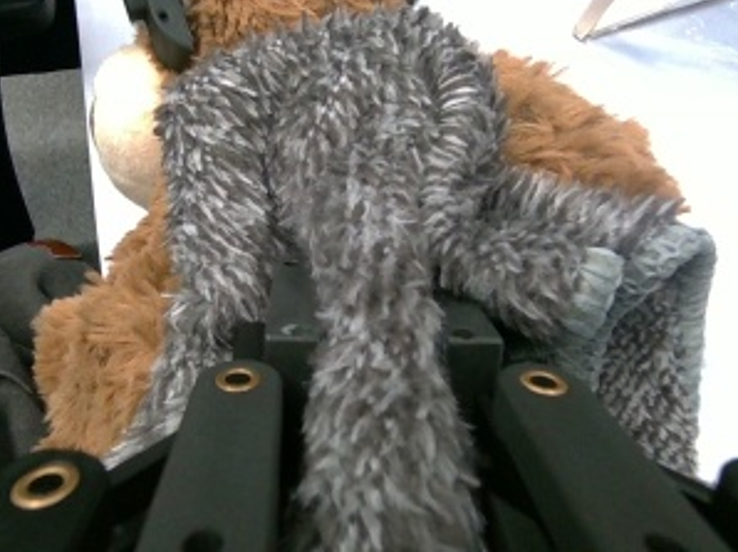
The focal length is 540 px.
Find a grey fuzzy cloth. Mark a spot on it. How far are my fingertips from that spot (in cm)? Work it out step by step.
Where the fingertips would meet: pixel (346, 286), depth ≈ 11.2 cm
Grey fuzzy cloth: pixel (333, 127), depth ≈ 9.5 cm
Forward = object depth - fingertip depth = 9.5 - 11.2 = -1.7 cm
Right of the fingertips ≈ -0.4 cm
Down from the fingertips ≈ -2.9 cm
Straight-line distance = sqrt(forward^2 + right^2 + down^2) = sqrt((-1.7)^2 + (-0.4)^2 + (-2.9)^2) = 3.4 cm
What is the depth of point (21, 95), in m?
1.515
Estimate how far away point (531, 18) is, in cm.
34.7
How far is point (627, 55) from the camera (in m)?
0.314
